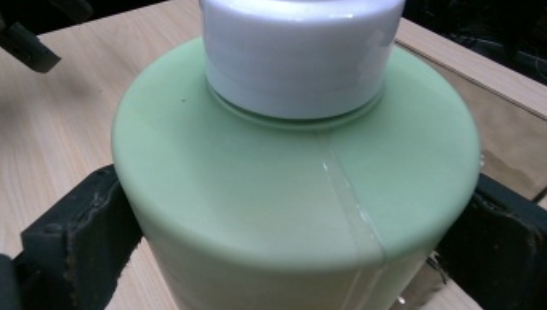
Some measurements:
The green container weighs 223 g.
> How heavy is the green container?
The green container weighs 223 g.
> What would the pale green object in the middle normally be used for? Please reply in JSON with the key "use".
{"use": "holding liquid"}
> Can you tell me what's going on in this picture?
A pale green bottle with a white top sits between two black gripper fingers over a light wood-look table.
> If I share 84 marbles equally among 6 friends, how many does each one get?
Each friend gets 14 marbles.
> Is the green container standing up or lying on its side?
Standing upright
> is the spot at pixel column 469, row 177 further away than 1.3 inches from cam
Reply YES or NO.
YES
